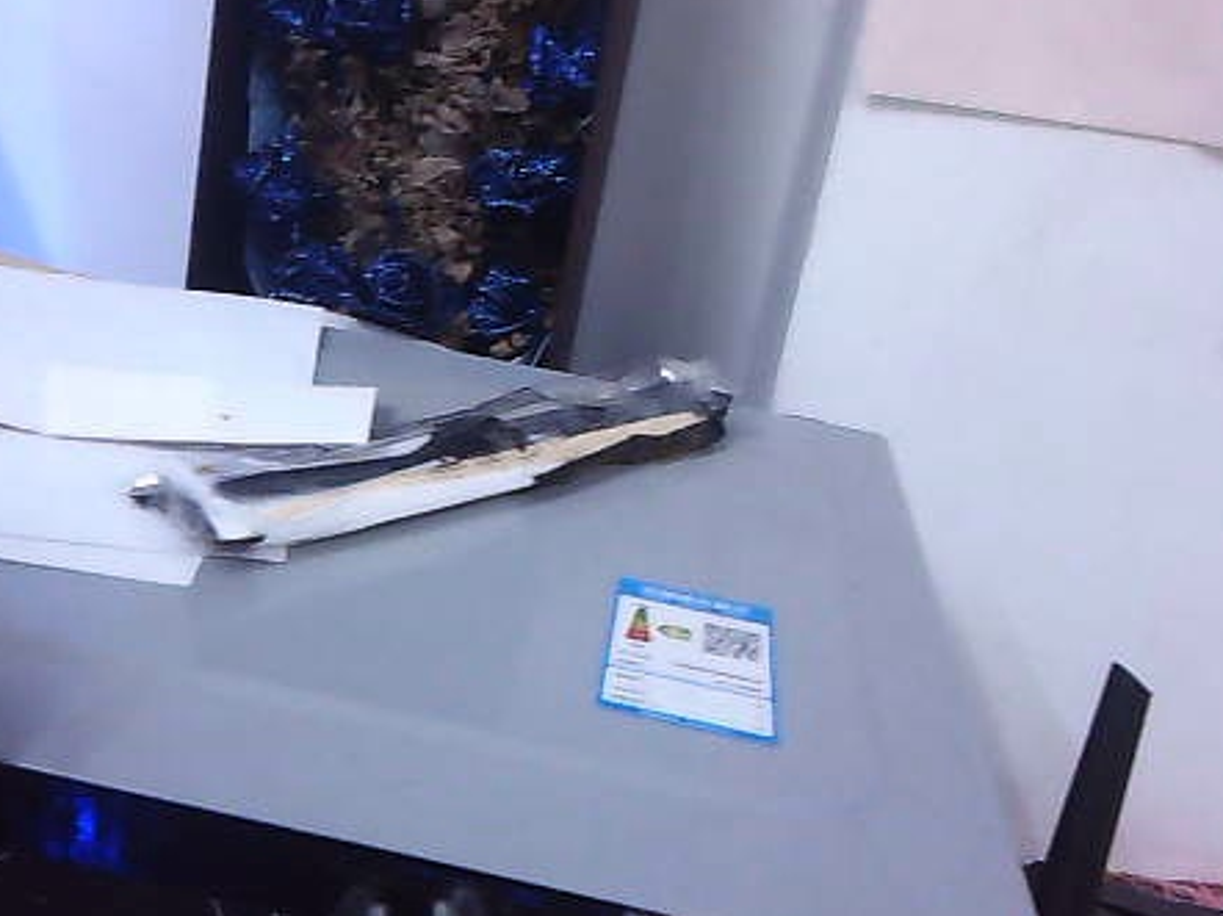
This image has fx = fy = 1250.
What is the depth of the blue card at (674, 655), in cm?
32.9
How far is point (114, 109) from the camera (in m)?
0.813
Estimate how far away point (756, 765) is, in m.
0.294
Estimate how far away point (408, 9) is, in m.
0.667
